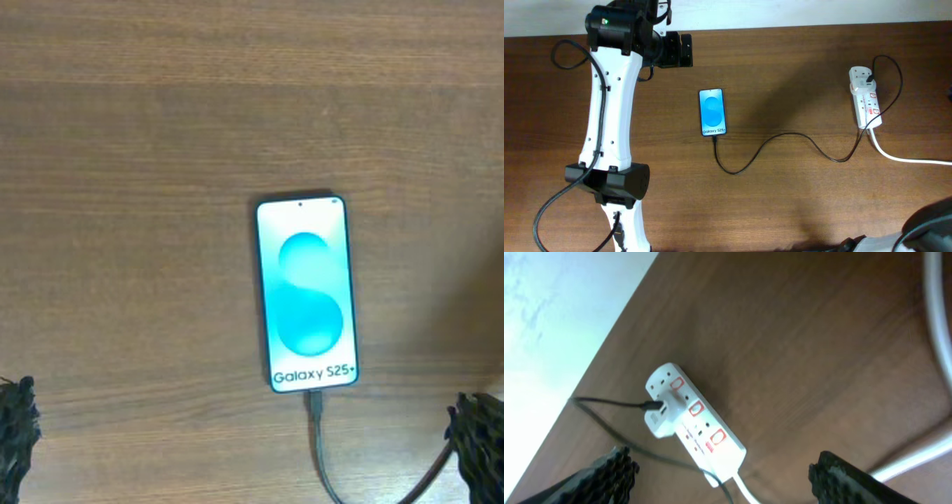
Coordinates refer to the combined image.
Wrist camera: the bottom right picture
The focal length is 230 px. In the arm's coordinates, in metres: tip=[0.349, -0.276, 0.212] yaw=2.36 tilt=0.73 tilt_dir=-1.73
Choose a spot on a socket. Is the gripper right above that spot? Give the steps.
Socket: at (693, 423)
Spot straight below the gripper: (807, 427)
Error right in the image ~ -0.161 m
Error up in the image ~ 0.001 m
Image right, in the arm's axes = (cos(yaw), sin(yaw)) = (cos(2.36), sin(2.36)) = (-0.710, 0.704)
Image up, in the arm's axes = (-sin(yaw), cos(yaw)) = (-0.704, -0.710)
Move = error right * image right + error up * image up = -0.161 * (-0.710, 0.704) + 0.001 * (-0.704, -0.710) = (0.114, -0.114) m
Goal = tip + move = (0.349, -0.276) + (0.114, -0.114) = (0.463, -0.390) m
Distance to move = sqrt(0.114**2 + (-0.114)**2) = 0.161 m
Lined up (within 0.02 m)? 0.161 >= 0.02, so no
